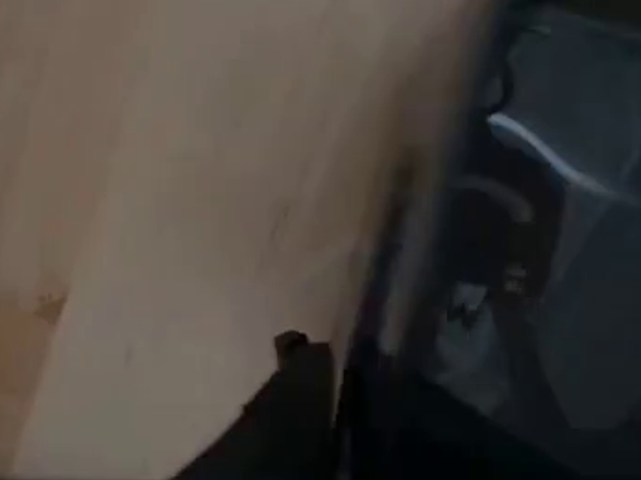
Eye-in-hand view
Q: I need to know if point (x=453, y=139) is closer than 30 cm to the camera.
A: yes
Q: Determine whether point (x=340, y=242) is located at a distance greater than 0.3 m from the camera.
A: no
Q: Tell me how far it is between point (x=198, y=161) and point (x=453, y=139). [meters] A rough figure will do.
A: Roughly 0.06 m.
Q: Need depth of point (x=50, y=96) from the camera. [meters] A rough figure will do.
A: About 0.14 m.
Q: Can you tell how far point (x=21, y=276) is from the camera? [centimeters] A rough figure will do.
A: Estimated at 15 cm.
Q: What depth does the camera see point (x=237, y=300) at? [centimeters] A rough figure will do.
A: Approximately 16 cm.
